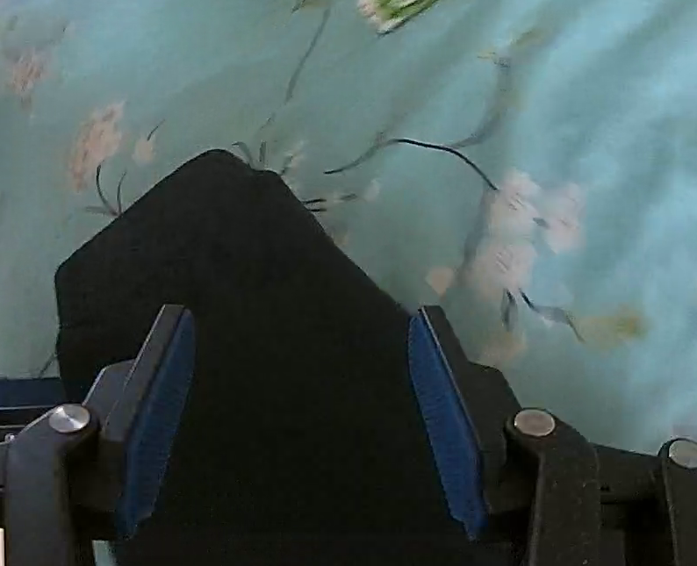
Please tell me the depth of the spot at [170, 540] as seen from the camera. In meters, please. The camera is 0.174 m from the spot at [170, 540].
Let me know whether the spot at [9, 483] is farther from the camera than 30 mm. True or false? True
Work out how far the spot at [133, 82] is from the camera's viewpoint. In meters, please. The spot at [133, 82] sits about 0.321 m away.
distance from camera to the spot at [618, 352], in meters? Estimated at 0.170 m.
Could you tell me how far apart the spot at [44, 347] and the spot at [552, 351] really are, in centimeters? My estimate is 26.7 cm.
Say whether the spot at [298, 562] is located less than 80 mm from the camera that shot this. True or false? False
